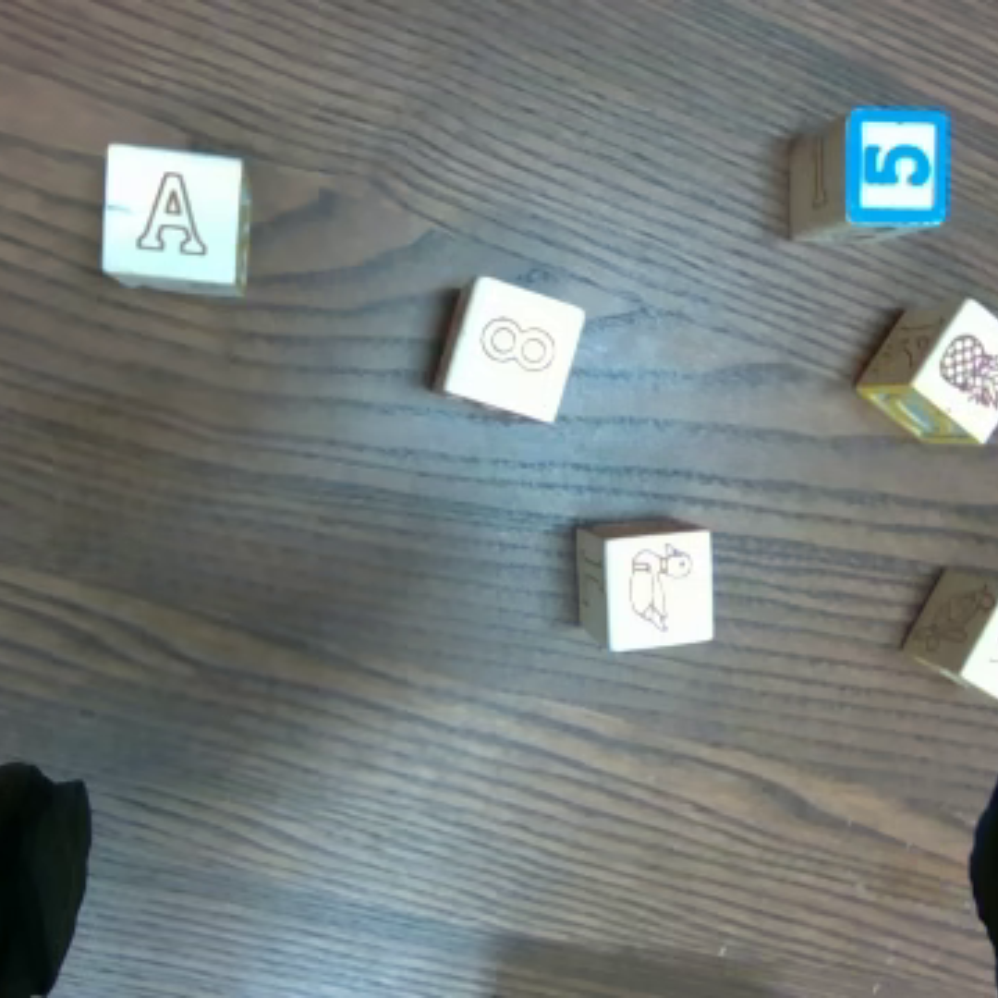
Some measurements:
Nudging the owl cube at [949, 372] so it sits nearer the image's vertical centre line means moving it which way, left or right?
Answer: left
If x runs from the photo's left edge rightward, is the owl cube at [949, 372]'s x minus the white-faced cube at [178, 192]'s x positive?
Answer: yes
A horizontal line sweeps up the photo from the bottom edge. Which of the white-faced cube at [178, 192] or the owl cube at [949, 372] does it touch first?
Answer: the owl cube
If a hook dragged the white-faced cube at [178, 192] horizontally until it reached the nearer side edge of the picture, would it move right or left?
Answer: left
